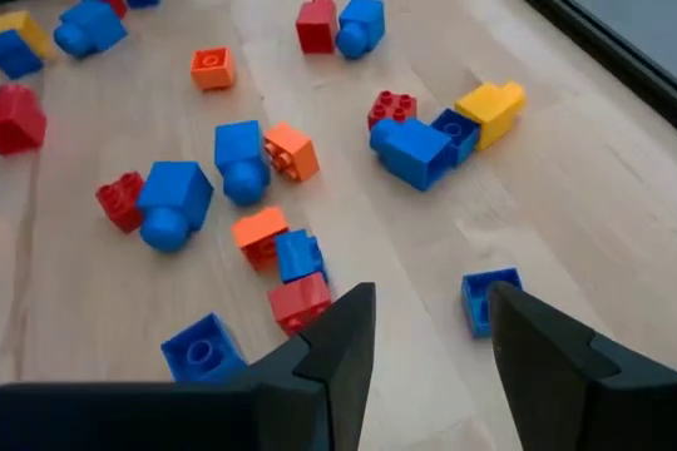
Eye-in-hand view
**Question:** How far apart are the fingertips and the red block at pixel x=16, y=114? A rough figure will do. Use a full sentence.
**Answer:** Distance from the claw tips to the red block at pixel x=16, y=114 is estimated at 39 centimetres.

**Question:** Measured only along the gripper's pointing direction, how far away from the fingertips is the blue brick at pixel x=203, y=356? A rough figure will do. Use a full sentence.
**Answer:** Along the gripper's pointing direction, the blue brick at pixel x=203, y=356 lies ahead of the fingertips by 9 centimetres.

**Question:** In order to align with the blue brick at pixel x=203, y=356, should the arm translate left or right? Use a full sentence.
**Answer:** Relative to the gripper, the blue brick at pixel x=203, y=356 is on the left.

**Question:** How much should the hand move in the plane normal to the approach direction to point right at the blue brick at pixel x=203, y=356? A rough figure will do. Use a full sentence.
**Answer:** To line the gripper up with the blue brick at pixel x=203, y=356 in its own frame, it should move 12 centimetres left and 9 centimetres down.

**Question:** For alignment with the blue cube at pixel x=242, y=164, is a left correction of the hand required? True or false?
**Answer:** true

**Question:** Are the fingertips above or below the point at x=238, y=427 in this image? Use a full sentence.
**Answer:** In the image, the fingertips are above the point at x=238, y=427.

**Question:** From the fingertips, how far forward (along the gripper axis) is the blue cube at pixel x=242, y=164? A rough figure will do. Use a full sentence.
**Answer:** In the gripper's forward direction, the gap from the tips to the blue cube at pixel x=242, y=164 measures 18 centimetres.

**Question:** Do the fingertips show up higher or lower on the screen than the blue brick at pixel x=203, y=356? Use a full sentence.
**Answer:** In the frame, the fingertips appear higher than the blue brick at pixel x=203, y=356.

